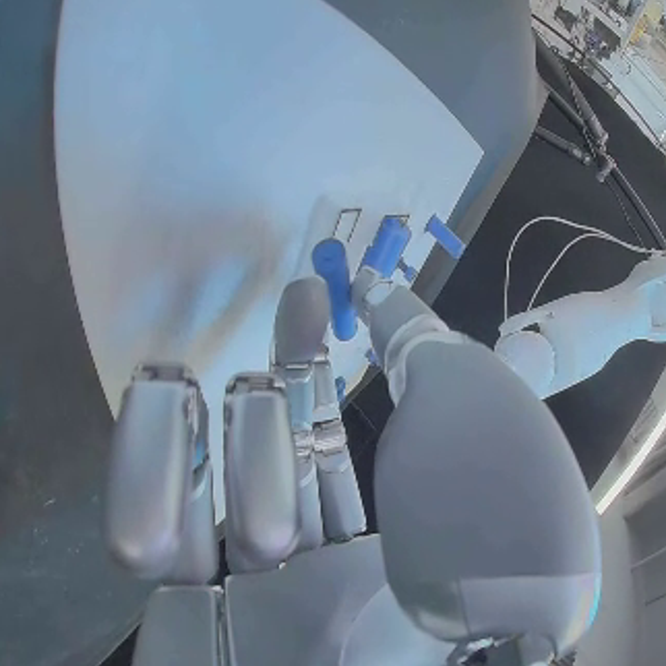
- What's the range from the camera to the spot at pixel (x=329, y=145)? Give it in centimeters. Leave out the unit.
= 11.5
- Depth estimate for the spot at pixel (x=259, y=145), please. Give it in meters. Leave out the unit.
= 0.090
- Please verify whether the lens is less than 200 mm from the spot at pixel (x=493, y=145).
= no
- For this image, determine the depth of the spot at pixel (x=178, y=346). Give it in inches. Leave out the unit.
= 4.4
